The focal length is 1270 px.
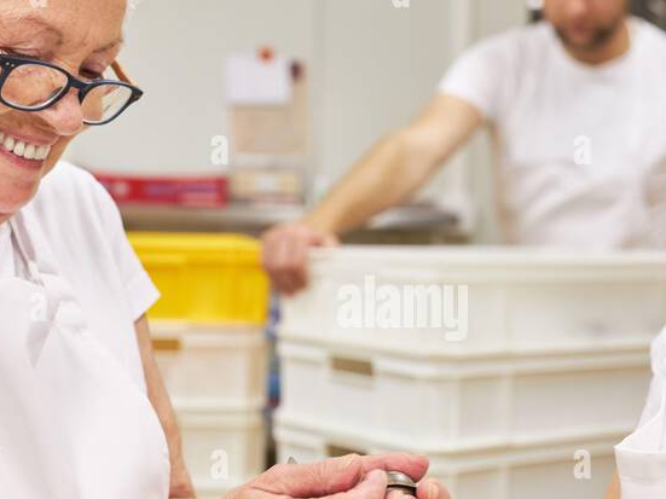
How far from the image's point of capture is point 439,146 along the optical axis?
2.74 meters

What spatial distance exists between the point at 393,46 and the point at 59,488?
2.75 meters

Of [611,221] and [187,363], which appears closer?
[187,363]

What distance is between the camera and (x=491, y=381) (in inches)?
73.8

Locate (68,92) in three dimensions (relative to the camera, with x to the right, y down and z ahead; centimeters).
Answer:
(-22, -13, 111)

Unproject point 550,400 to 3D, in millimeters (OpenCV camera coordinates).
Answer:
(336, 233, 1933)

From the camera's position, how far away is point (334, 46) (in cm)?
363

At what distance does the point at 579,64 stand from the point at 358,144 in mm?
973

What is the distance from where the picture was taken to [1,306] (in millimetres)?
1171

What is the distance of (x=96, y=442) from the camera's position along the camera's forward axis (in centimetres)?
120

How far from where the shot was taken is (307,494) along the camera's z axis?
3.54ft

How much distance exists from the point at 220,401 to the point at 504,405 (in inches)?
22.0

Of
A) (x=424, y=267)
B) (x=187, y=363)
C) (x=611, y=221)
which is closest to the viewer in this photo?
(x=424, y=267)

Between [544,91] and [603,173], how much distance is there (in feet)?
0.83

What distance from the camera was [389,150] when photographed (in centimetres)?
267

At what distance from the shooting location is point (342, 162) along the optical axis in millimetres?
3526

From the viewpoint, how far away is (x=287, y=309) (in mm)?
2154

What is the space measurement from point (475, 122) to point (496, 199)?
0.27 m

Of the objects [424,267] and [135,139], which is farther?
[135,139]

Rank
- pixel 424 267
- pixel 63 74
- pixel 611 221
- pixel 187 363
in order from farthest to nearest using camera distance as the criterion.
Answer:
pixel 611 221 → pixel 187 363 → pixel 424 267 → pixel 63 74

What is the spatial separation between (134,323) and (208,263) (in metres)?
0.85

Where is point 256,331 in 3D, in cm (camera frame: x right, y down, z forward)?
(-13, 14, 223)

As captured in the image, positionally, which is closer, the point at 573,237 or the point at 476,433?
the point at 476,433
